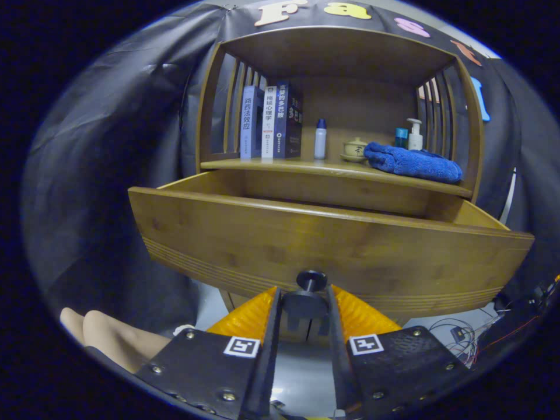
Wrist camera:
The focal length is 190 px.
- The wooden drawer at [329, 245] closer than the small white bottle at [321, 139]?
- Yes.
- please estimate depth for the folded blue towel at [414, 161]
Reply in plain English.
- The folded blue towel at [414, 161] sits 25.9 centimeters from the camera.
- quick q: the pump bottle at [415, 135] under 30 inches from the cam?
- Yes.
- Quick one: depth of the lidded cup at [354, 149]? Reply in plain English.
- The camera is separated from the lidded cup at [354, 149] by 46.8 centimeters.
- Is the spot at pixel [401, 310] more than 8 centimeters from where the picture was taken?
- Yes.
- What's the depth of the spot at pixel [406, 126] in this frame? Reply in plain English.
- The z-distance from the camera to the spot at pixel [406, 126] is 48.2 centimeters.
